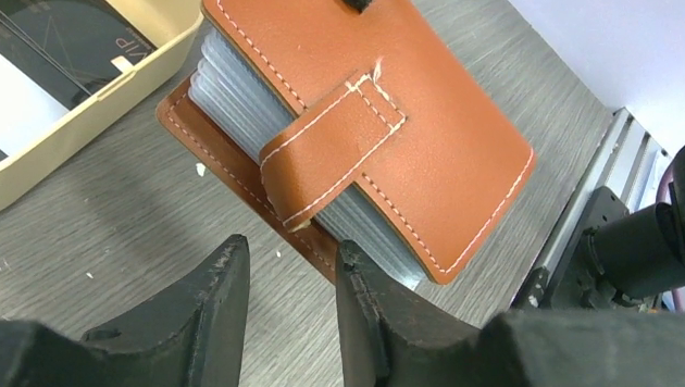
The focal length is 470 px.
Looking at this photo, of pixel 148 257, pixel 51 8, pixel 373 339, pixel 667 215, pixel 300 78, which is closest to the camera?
pixel 373 339

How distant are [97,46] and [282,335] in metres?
0.179

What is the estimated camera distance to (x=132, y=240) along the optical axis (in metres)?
0.212

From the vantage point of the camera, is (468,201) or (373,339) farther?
(468,201)

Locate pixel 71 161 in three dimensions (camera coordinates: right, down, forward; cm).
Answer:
(-13.0, -1.5, 21.3)

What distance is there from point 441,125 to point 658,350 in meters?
0.112

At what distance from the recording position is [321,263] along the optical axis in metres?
0.150

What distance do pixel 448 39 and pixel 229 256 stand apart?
415 millimetres

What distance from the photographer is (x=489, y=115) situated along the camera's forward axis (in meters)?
0.156

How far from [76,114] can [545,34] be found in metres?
0.595

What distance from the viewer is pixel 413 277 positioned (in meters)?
0.142

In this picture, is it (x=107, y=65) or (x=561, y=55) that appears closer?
(x=107, y=65)

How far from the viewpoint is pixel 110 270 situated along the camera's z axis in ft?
0.658

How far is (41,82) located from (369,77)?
170 millimetres

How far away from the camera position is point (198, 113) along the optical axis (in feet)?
0.462

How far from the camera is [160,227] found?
0.222m

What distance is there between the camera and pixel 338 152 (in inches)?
4.70

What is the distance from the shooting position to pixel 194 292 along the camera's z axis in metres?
0.094

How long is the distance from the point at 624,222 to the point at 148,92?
0.358 m

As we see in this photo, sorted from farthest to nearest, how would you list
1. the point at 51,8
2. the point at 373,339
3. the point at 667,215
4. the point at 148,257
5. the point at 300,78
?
the point at 667,215 → the point at 51,8 → the point at 148,257 → the point at 300,78 → the point at 373,339

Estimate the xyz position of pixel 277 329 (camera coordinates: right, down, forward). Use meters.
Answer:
(-0.032, 0.068, 0.231)

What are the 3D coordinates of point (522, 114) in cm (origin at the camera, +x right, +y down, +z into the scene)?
(17.7, -7.8, 48.2)

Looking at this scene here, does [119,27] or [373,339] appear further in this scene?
[119,27]
